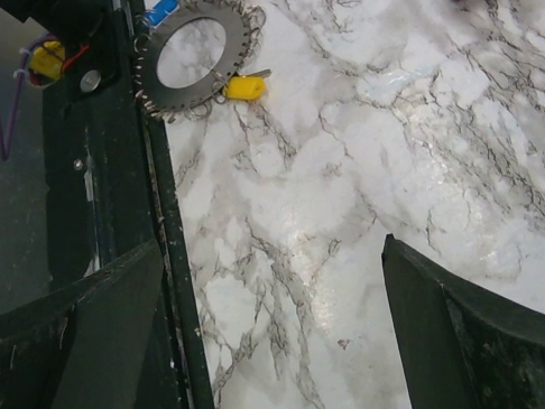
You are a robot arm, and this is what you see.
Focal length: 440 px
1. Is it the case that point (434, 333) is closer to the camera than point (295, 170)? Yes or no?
yes
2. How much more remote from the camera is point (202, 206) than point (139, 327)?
25.9 cm
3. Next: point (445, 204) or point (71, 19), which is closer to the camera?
point (445, 204)
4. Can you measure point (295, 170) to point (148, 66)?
22.5 cm
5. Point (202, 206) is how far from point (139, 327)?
26.3 cm
